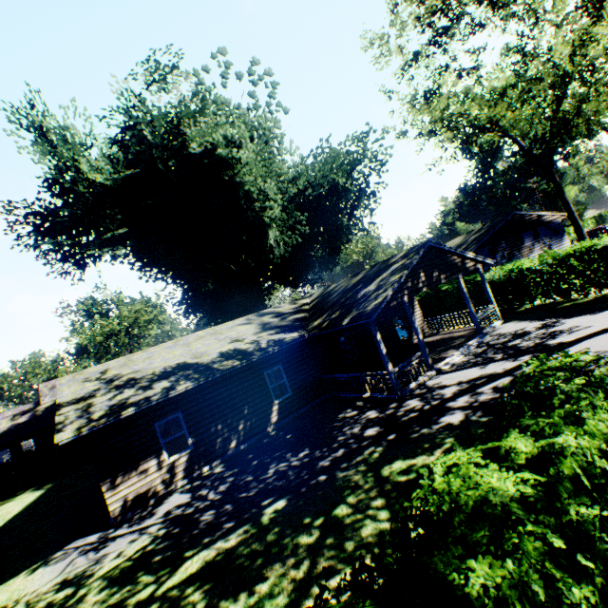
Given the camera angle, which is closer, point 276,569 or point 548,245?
point 276,569

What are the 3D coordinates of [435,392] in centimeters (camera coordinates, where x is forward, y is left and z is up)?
(1165, -504, -340)

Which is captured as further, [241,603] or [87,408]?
[87,408]

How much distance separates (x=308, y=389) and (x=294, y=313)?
525 centimetres

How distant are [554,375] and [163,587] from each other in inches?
360

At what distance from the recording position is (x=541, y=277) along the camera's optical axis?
1756 cm

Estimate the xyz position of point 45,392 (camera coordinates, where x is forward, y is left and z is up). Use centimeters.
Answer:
(6994, 5956, -2043)

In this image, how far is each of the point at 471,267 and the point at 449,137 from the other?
18.7m

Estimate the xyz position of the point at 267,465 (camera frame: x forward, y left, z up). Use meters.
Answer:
(10.90, 1.31, -5.77)

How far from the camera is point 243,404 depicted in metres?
13.8

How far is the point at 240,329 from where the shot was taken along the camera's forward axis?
1766 centimetres

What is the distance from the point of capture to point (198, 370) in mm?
12852

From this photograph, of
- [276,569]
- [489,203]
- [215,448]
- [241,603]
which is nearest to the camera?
[241,603]

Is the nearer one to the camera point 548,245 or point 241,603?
point 241,603

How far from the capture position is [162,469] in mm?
11594

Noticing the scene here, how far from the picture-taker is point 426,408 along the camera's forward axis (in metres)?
10.7

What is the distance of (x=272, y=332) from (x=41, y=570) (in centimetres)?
1158

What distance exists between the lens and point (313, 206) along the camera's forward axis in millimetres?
26688

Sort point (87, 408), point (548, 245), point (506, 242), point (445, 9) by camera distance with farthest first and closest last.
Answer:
1. point (548, 245)
2. point (506, 242)
3. point (445, 9)
4. point (87, 408)

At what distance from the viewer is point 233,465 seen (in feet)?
39.2

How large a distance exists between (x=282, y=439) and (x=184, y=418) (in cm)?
411

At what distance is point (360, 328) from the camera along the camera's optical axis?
1866 cm

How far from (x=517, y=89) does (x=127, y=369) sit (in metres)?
34.9
